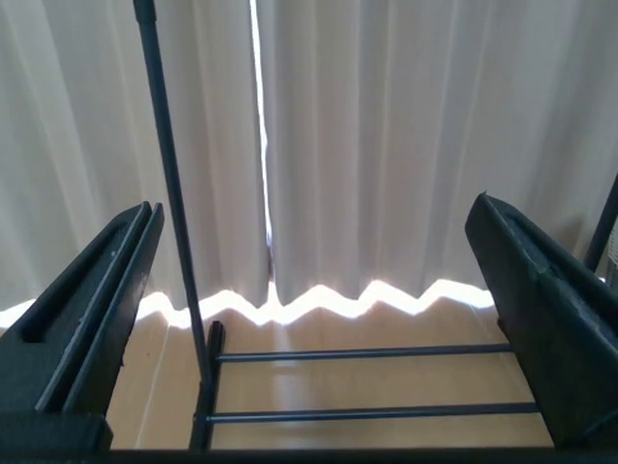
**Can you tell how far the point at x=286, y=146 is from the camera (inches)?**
36.4

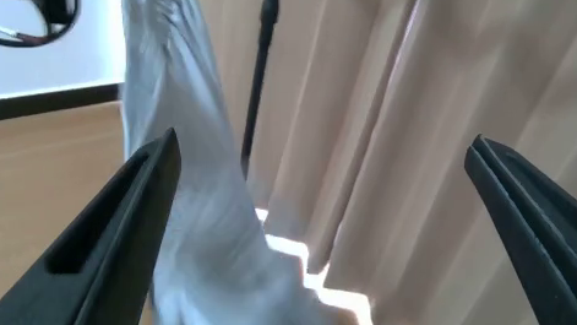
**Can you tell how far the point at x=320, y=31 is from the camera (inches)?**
35.0

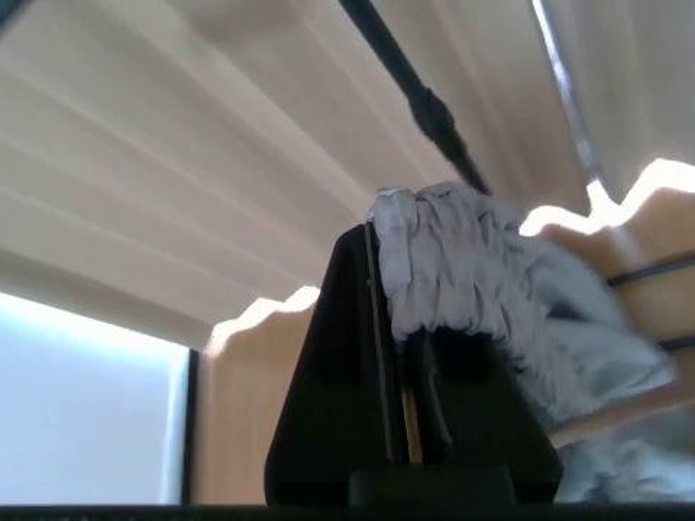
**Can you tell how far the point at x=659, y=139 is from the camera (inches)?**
36.4

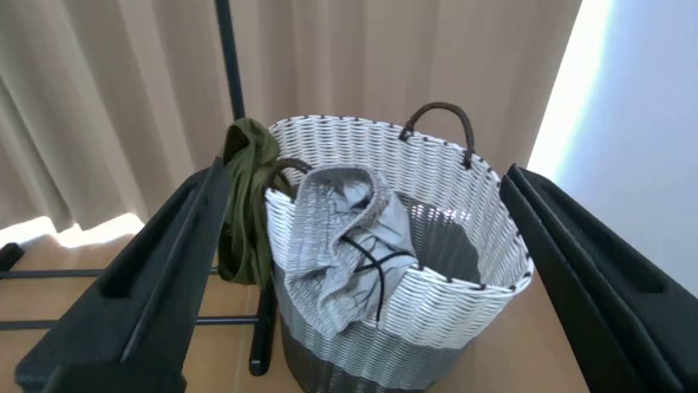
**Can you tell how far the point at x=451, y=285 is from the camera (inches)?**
16.4

